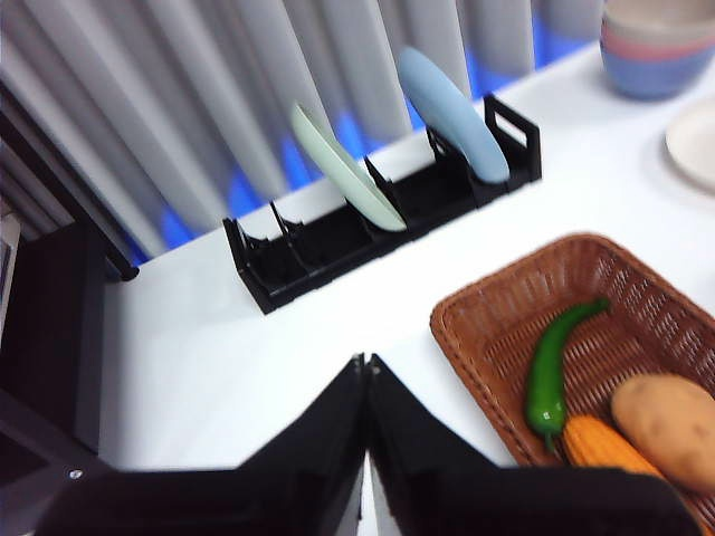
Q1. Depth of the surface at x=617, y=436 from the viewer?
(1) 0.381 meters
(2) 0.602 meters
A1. (1) 0.381 meters

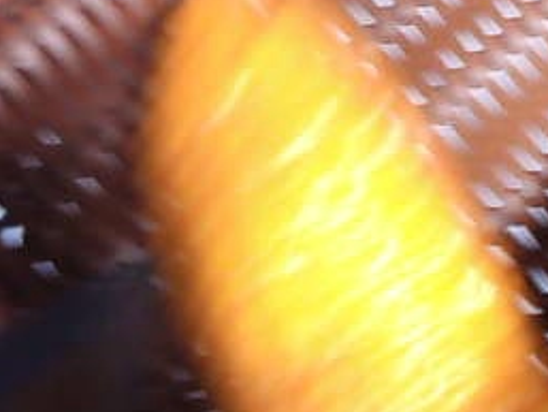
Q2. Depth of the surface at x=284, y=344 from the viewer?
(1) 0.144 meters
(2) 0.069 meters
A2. (1) 0.144 meters

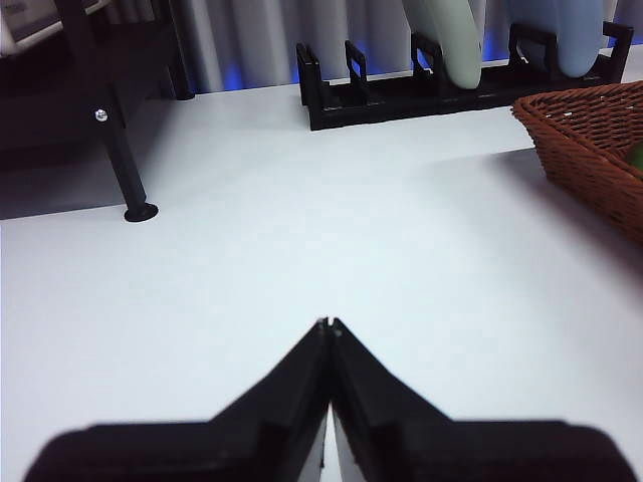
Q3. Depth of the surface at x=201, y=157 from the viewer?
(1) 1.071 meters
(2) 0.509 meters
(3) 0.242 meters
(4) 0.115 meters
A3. (2) 0.509 meters

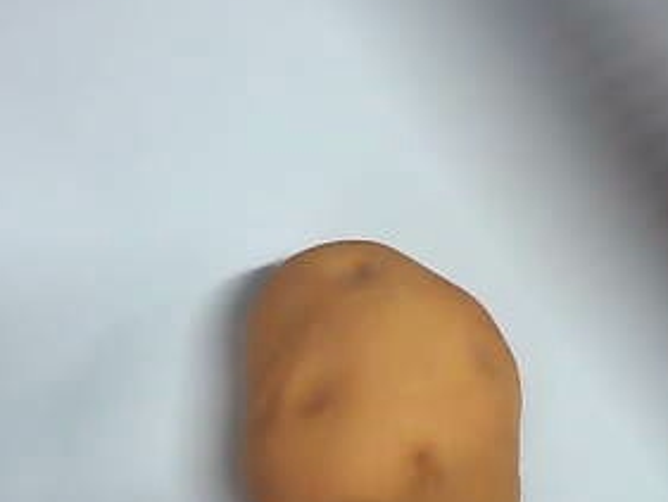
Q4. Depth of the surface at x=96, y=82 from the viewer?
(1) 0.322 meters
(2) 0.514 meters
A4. (1) 0.322 meters

